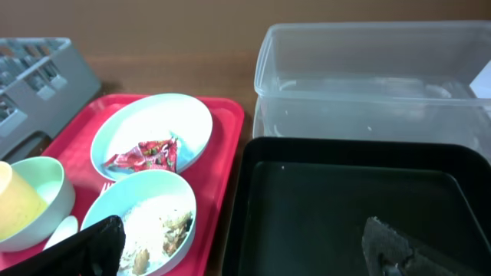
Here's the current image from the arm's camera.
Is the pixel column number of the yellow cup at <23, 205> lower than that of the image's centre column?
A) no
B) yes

B)

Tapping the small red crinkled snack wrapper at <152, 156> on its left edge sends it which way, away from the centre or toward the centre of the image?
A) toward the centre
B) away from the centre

A)

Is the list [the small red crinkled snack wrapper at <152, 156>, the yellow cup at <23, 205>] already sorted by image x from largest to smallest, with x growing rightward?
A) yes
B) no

A)

